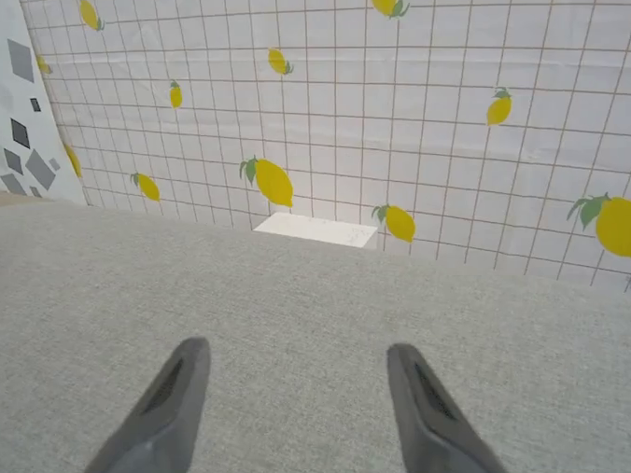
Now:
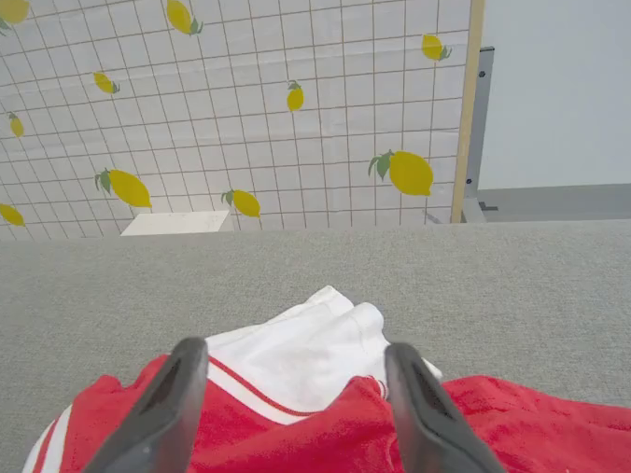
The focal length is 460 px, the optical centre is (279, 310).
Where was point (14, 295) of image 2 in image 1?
[133, 282]
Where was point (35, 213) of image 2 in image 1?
[171, 189]
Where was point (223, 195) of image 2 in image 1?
[375, 209]
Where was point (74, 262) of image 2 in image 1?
[215, 255]
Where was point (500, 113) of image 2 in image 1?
out of view
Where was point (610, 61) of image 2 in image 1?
out of view
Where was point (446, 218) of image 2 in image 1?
out of view
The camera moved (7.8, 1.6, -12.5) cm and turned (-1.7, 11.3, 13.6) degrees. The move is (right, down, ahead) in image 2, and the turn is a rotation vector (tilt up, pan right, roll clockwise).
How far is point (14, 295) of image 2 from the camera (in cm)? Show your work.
Match in image 1: (133, 282)
Lens distortion: small
Corrected for the turn = (133, 282) rotated by (1.7, -11.3, -13.6) degrees = (21, 315)
Parallax in y = 315 - 295 = 20 px
Pixels from centre = 315 - 310 = 5 px
Depth = (focal length * move down - pixels from centre * move ahead) / parallax = (460 * 1.6 - 5 * (-12.5)) / 20 = (736 - (-62.5)) / 20 = 798.5 / 20 = 39.9 cm
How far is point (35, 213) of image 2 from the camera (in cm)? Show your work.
Match in image 1: (171, 189)
Lens distortion: small
Corrected for the turn = (171, 189) rotated by (1.7, -11.3, -13.6) degrees = (38, 207)
Parallax in y = 207 - 213 = -6 px, too small to triangulate
Depth by eye ≈ 109.7 cm
